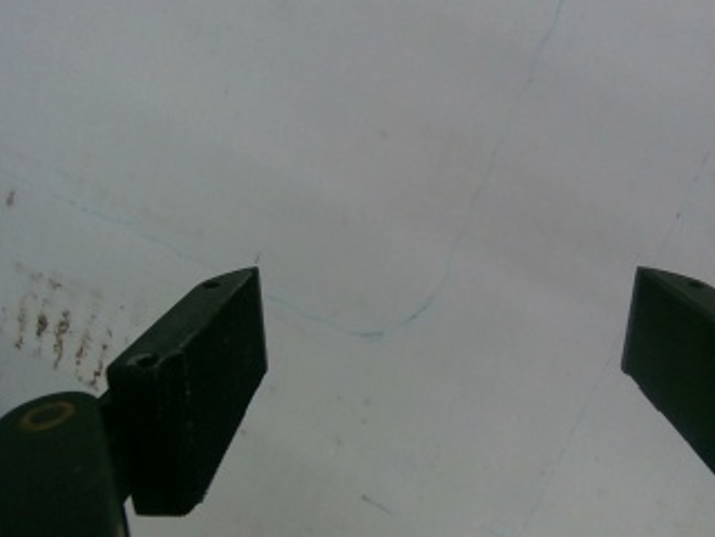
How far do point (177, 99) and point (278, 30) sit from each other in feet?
0.174

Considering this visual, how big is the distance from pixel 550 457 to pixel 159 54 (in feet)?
0.768

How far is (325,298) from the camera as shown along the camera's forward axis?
8.09 inches

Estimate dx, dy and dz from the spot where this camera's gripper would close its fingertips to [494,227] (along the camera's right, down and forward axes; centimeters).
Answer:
(3.5, -2.3, 7.5)

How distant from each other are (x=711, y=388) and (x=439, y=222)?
0.126 meters

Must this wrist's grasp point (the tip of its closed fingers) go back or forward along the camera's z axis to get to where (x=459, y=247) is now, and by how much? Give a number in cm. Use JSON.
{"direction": "forward", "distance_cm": 7.9}

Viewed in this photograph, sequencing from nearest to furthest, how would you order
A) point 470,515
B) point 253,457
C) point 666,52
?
1. point 666,52
2. point 470,515
3. point 253,457

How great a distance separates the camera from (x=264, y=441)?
0.714ft

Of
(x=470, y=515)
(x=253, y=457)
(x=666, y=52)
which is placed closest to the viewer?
(x=666, y=52)

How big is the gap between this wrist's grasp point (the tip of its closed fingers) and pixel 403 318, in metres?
0.088

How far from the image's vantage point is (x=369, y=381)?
203 millimetres

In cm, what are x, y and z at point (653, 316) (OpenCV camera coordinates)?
(5.6, 0.9, 8.8)

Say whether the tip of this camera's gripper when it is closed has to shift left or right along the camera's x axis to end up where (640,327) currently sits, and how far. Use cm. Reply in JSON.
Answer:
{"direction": "right", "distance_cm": 3.8}

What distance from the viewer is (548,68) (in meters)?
0.176

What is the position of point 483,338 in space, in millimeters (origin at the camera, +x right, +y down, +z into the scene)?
(50, 28, 190)

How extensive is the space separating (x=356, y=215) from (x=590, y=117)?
97mm

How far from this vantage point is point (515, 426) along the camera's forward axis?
0.190 metres

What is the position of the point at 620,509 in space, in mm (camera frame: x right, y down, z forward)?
(103, 95, 182)

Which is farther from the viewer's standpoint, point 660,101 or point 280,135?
point 280,135

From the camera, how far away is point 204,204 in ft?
0.708

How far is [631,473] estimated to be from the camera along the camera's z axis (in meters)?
0.180

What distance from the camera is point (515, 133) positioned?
0.595 feet

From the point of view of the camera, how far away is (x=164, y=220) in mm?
221

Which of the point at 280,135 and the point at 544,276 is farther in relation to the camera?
the point at 280,135

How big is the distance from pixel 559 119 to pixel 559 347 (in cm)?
8.7

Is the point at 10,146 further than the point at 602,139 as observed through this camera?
Yes

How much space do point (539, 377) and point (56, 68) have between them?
0.816 ft
